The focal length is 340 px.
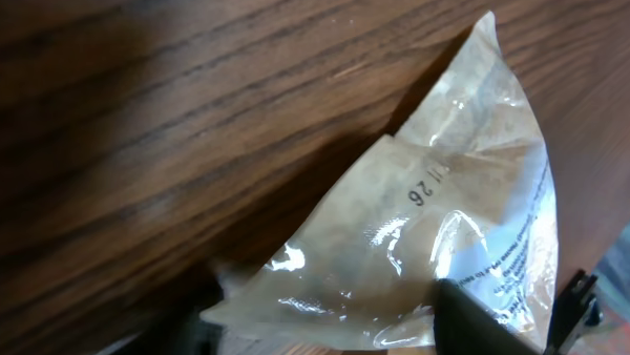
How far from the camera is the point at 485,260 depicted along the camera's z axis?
0.298ft

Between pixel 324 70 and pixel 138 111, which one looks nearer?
pixel 138 111

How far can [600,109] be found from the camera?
9.83 inches

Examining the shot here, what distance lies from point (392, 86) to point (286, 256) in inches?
2.56

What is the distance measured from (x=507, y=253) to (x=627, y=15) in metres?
0.230

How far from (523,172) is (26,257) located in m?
0.129

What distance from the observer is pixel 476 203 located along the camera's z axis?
9.3 centimetres

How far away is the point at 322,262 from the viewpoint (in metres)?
0.083

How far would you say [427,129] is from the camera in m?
0.108

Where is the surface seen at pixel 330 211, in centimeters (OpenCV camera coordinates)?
(0.4, 0.8, 8.3)

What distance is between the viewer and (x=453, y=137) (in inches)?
4.28

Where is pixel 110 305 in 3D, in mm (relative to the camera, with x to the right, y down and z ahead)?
(-48, 30, 82)

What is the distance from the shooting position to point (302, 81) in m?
0.091

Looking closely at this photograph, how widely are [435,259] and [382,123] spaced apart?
49mm

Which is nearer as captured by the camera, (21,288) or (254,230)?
(21,288)

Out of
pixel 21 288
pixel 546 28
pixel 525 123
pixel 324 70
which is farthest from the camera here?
pixel 546 28

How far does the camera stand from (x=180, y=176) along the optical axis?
0.264 ft

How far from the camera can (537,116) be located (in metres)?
0.186

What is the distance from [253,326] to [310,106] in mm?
59

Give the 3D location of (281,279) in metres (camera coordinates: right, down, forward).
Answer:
(-0.008, 0.025, 0.082)

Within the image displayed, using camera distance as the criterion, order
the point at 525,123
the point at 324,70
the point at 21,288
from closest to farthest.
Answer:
the point at 21,288, the point at 324,70, the point at 525,123

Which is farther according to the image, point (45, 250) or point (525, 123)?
point (525, 123)

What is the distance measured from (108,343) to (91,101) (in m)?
0.060
